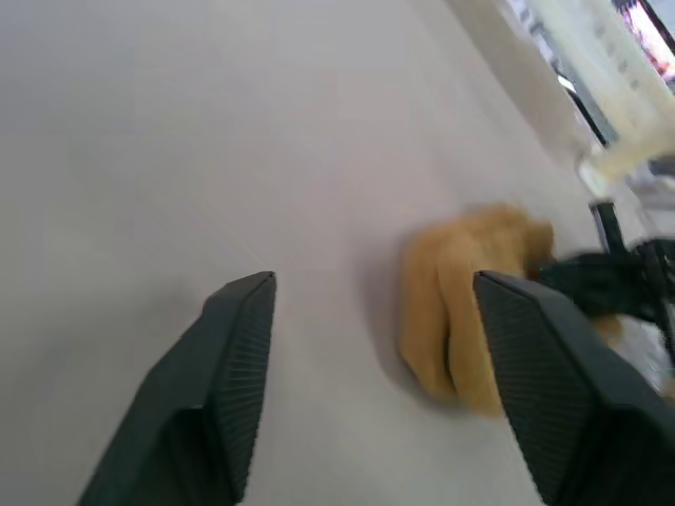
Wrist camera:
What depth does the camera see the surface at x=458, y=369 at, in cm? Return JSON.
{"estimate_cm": 14.9}

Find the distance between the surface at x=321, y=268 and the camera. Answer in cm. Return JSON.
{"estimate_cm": 14.6}

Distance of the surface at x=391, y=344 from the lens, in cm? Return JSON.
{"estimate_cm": 15.1}

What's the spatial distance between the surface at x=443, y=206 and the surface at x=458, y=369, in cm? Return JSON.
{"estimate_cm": 9.8}

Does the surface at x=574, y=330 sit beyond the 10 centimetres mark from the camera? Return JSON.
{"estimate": false}

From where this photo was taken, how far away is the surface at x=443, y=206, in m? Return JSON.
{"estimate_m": 0.220}

